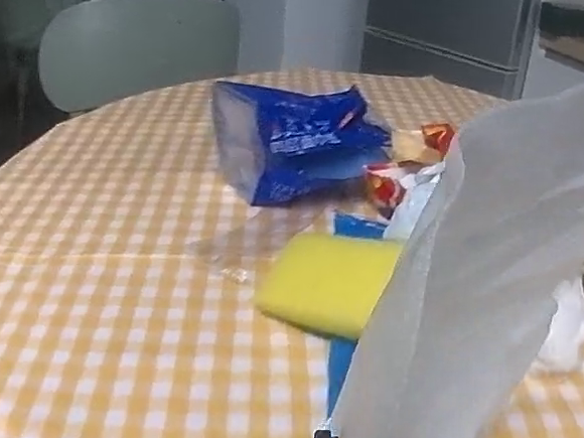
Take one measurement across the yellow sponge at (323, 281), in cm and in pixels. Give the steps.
True size ≈ 6.1 cm
Edge pixels: (302, 331), (343, 236)
Size in pixels = √((343 - 302)² + (331 - 236)²) = 103 px
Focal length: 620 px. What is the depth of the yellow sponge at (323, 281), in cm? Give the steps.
Distance = focal length · true size / size in pixels = 620 · 6.1 / 103 = 36.7 cm
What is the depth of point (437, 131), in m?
0.447
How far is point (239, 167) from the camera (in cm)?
49.9
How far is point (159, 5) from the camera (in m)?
1.226
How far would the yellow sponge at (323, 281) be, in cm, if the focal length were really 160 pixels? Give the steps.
Distance = focal length · true size / size in pixels = 160 · 6.1 / 103 = 9.5 cm
